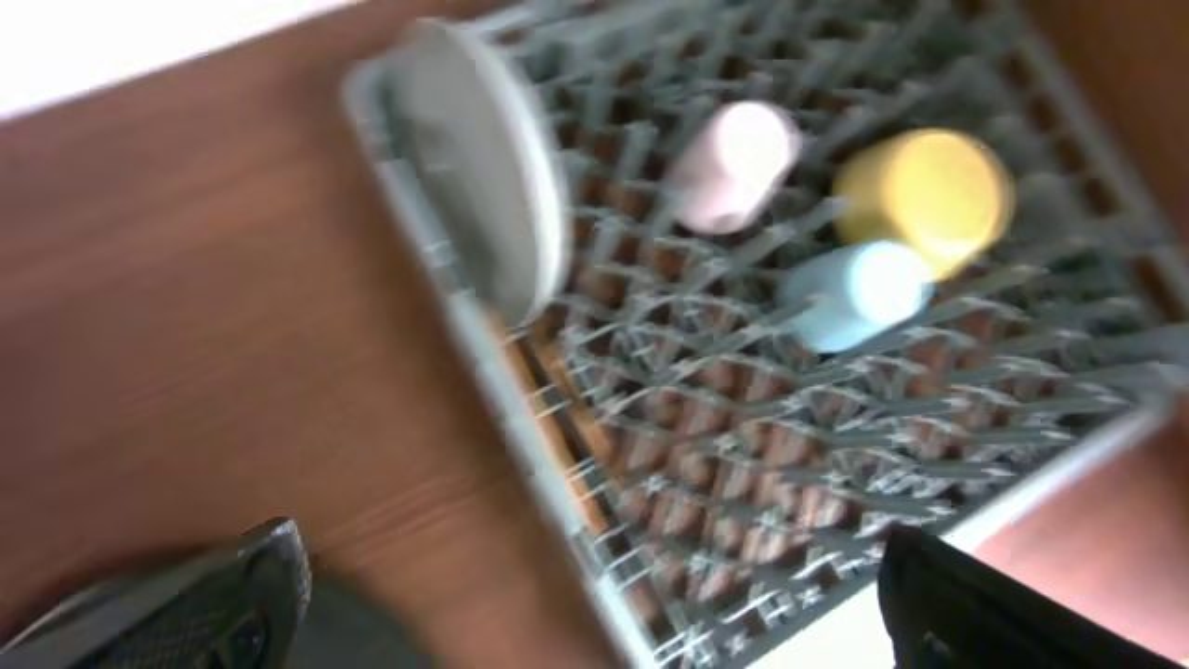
Is the pink cup located at x=732, y=158 thinner than 6.1 in across?
(a) No (b) Yes
(b)
pick one, left or right: which side of the pale grey plate located at x=465, y=177 is the pink cup located at x=732, y=158 on in the picture?
(a) left (b) right
(b)
